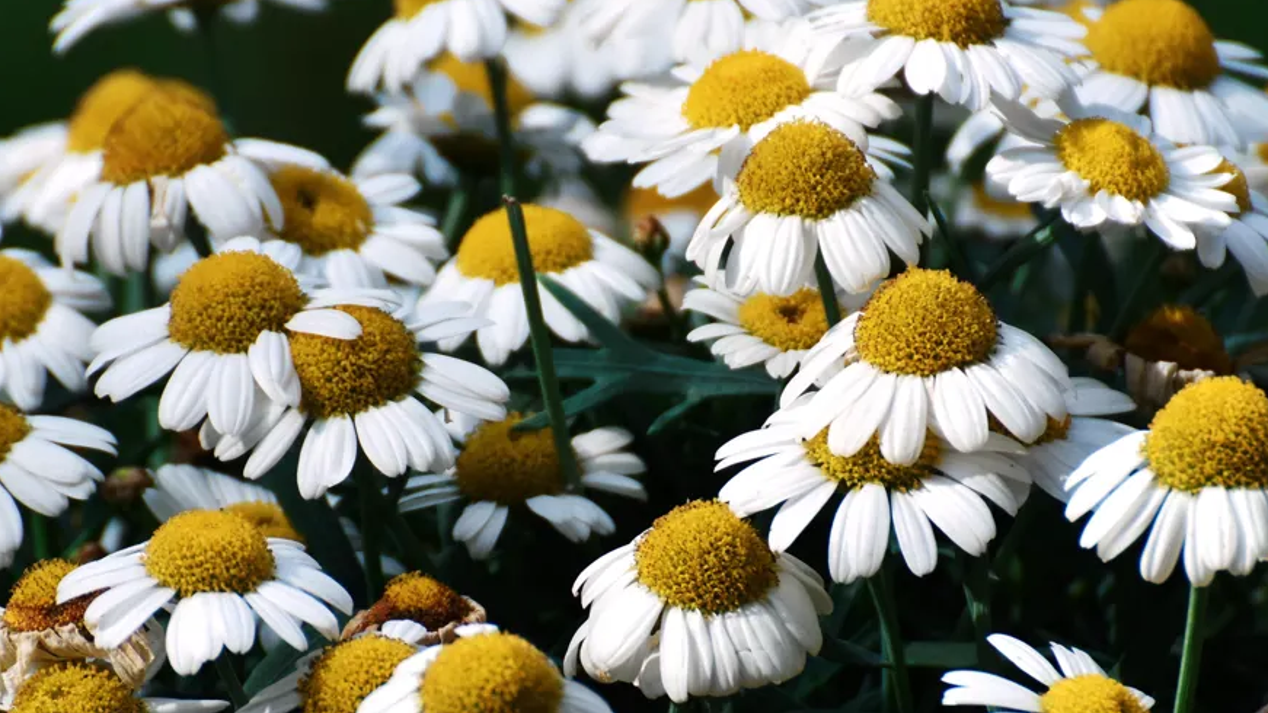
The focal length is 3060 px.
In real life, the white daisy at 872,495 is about 0.04 metres long.
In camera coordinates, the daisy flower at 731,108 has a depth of 0.43 metres.
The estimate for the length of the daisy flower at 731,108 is 0.04 metres.
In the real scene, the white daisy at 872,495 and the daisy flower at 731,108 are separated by 0.08 metres, point to point.
